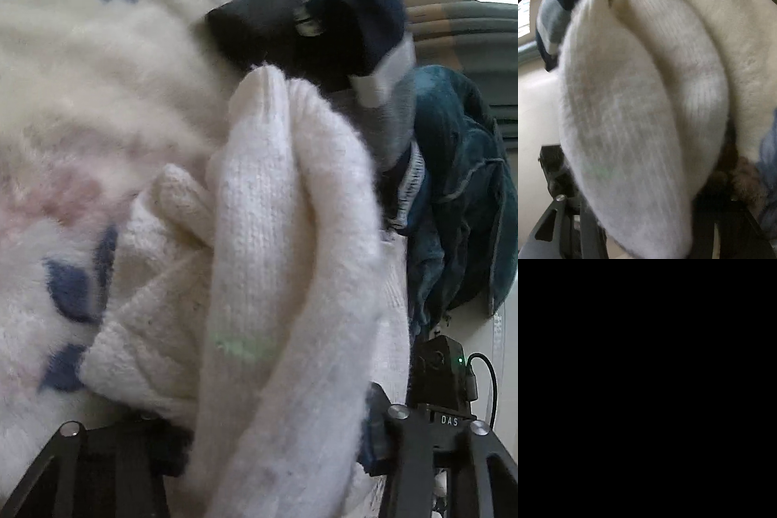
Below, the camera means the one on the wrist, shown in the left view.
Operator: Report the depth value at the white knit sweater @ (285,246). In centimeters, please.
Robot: Approx. 7.4 cm.
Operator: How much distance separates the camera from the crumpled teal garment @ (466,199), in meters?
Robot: Approx. 0.471 m.
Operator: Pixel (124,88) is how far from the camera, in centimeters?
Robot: Approx. 9.9 cm.
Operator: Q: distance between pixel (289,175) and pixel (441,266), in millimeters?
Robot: Approx. 587 mm.
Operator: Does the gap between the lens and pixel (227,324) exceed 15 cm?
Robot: Nope.
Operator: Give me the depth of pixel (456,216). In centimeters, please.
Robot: Approx. 47.9 cm.
